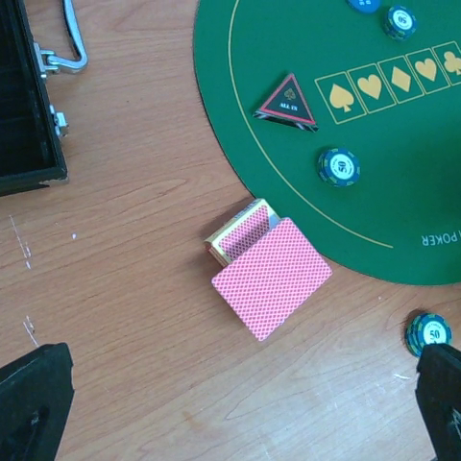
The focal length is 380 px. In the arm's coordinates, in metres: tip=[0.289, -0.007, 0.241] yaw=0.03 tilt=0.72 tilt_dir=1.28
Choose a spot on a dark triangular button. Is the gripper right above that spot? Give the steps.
Dark triangular button: pixel (285, 108)
Where the gripper would land: (171, 338)
Error right in the picture ~ 0.102 m
Error up in the picture ~ 0.223 m
Picture right, in the arm's axes = (cos(yaw), sin(yaw)) = (cos(0.03), sin(0.03)) = (1.000, 0.030)
Picture up, in the arm's axes = (-sin(yaw), cos(yaw)) = (-0.030, 1.000)
Move = error right * picture right + error up * picture up = 0.102 * (1.000, 0.030) + 0.223 * (-0.030, 1.000) = (0.095, 0.226) m
Goal = tip + move = (0.289, -0.007) + (0.095, 0.226) = (0.384, 0.219) m
Distance to move = sqrt(0.095**2 + 0.226**2) = 0.245 m
Lined up (within 0.02 m)? 0.245 >= 0.02, so no
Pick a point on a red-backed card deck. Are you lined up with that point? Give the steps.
Red-backed card deck: pixel (277, 274)
Where the gripper would land: (171, 338)
Error right in the picture ~ 0.083 m
Error up in the picture ~ 0.054 m
Picture right, in the arm's axes = (cos(yaw), sin(yaw)) = (cos(0.03), sin(0.03)) = (1.000, 0.030)
Picture up, in the arm's axes = (-sin(yaw), cos(yaw)) = (-0.030, 1.000)
Move = error right * picture right + error up * picture up = 0.083 * (1.000, 0.030) + 0.054 * (-0.030, 1.000) = (0.081, 0.056) m
Goal = tip + move = (0.289, -0.007) + (0.081, 0.056) = (0.370, 0.049) m
Distance to move = sqrt(0.081**2 + 0.056**2) = 0.098 m
Lined up (within 0.02 m)? 0.098 >= 0.02, so no
